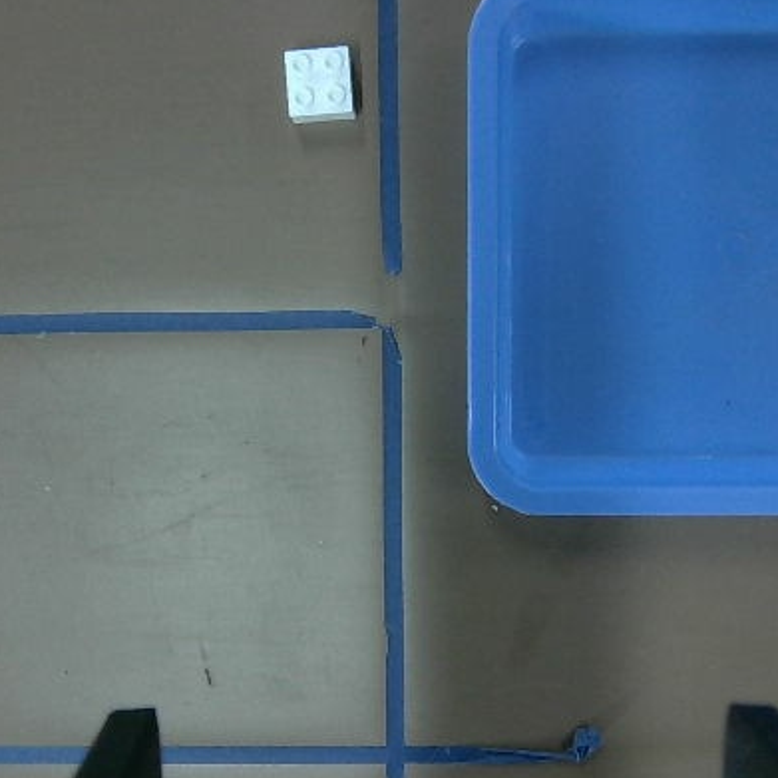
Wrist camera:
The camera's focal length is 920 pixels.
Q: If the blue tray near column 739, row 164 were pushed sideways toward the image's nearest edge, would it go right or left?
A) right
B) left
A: A) right
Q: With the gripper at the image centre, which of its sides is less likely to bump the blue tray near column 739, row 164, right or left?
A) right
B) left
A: B) left
